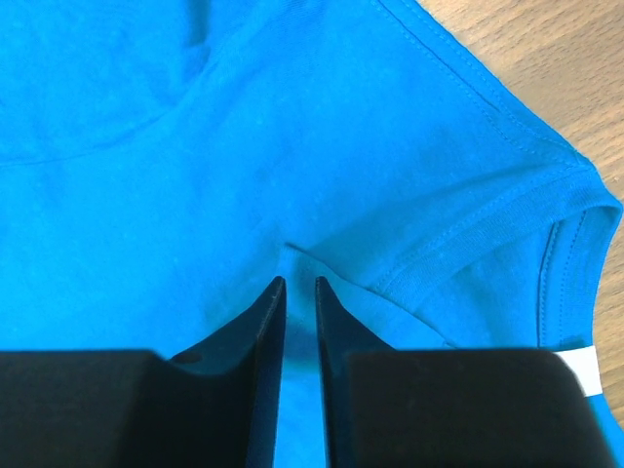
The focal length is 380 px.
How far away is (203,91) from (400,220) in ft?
0.311

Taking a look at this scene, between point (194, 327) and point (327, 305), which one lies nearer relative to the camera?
point (327, 305)

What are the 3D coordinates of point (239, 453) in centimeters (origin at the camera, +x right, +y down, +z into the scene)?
(-1.4, 3.9, 6.9)

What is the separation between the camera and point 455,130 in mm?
148

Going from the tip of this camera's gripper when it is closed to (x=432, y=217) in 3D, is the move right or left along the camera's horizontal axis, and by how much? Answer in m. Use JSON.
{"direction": "right", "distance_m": 0.054}

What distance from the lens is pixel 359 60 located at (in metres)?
0.145

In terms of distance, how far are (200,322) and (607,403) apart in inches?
7.59

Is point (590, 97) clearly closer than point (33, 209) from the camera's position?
Yes

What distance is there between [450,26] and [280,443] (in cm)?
20.2

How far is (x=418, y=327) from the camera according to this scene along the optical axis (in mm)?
170

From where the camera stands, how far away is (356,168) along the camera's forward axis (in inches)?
6.06

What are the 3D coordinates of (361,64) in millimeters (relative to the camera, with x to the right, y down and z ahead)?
(18, -65, 145)

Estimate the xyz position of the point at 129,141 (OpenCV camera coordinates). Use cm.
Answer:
(-7.8, -3.9, 15.9)

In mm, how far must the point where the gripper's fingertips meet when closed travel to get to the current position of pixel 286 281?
19

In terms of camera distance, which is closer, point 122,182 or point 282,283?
point 282,283

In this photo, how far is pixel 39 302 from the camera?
18.2 centimetres

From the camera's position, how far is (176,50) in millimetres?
148

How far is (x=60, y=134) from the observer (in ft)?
0.526

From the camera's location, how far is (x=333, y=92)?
0.148 meters

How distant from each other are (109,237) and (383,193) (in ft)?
0.401

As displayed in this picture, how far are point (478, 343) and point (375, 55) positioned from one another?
12.9 cm

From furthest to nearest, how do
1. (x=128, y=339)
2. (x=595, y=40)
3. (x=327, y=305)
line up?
(x=128, y=339), (x=595, y=40), (x=327, y=305)

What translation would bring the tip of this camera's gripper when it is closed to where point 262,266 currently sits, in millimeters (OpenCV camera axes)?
(-17, -6, 19)

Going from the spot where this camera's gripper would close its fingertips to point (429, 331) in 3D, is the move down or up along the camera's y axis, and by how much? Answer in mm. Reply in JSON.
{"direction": "down", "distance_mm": 23}

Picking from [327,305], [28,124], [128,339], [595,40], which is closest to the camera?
[327,305]

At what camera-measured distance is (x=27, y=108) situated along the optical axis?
159 mm

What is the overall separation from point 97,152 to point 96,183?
0.044 ft
